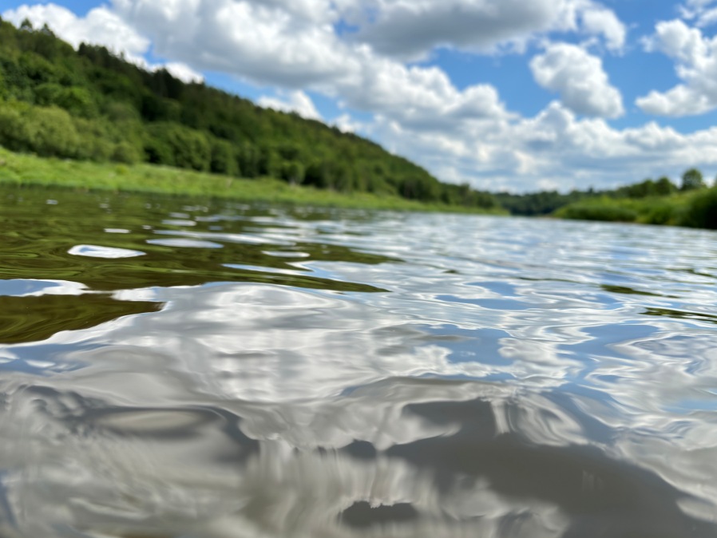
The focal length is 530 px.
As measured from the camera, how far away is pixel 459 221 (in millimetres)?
24935

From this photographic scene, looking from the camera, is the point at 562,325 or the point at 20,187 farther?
the point at 20,187

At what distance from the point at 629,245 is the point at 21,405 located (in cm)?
1054

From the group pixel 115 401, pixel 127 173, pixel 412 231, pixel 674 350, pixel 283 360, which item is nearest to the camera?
pixel 115 401

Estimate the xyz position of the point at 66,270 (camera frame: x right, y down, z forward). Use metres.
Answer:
(-1.69, 0.01, 3.11)

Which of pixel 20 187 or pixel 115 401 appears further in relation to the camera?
pixel 20 187

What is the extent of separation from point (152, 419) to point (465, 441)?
0.73 m

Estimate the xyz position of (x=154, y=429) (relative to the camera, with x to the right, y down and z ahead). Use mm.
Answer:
(-457, 359, 1191)

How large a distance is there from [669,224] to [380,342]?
31.6m

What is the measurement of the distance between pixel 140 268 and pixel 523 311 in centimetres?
240

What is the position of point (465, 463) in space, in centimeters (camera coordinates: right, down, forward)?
(23, 42, 112)

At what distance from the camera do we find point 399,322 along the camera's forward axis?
93.3 inches

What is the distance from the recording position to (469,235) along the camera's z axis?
458 inches

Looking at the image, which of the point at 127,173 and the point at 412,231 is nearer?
the point at 412,231

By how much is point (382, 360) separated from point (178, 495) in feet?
2.96

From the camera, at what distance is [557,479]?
1.07 m

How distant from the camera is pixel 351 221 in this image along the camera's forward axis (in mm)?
15239

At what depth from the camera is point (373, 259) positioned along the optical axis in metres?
5.20

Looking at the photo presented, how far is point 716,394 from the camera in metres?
1.55

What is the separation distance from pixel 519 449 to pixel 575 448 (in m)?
0.13

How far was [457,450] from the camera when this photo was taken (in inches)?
46.1

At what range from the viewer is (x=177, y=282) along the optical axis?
9.90 ft

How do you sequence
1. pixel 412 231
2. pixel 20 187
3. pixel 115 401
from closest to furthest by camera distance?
pixel 115 401, pixel 412 231, pixel 20 187
